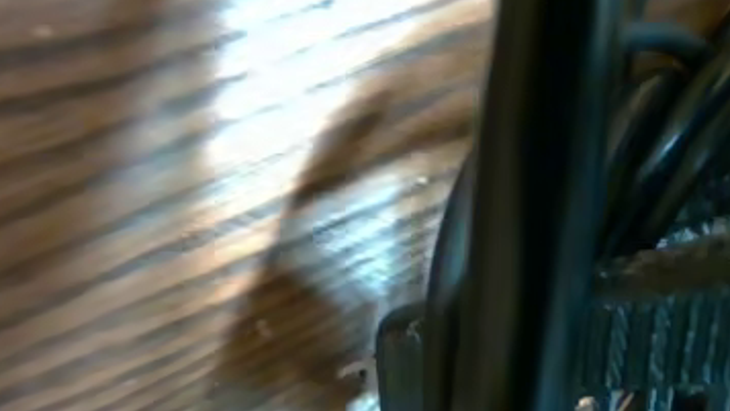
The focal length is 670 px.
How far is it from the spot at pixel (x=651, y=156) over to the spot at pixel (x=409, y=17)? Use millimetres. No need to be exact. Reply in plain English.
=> I'd say 38 mm.
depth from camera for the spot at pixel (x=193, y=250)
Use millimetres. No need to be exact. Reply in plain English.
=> Somewhere near 88 mm.
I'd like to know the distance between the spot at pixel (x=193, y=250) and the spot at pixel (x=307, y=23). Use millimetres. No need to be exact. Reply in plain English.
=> Roughly 31 mm.
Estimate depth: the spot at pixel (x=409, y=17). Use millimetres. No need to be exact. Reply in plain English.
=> It's 89 mm away.
